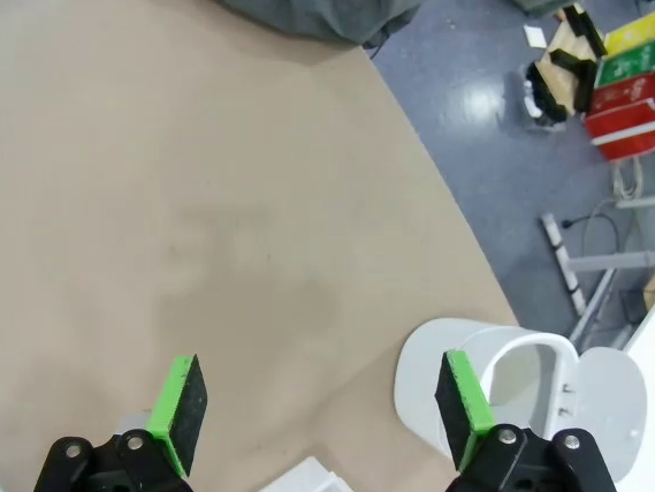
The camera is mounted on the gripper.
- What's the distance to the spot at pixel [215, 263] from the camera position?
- 14.6 inches
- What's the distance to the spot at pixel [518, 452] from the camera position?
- 3.2 inches
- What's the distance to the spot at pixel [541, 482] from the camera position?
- 3.2 inches
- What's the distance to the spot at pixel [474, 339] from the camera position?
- 13.4 inches
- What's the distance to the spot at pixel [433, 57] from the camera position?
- 59.4 inches
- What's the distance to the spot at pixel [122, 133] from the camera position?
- 13.6 inches
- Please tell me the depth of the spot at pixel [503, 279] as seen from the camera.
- 62.1 inches
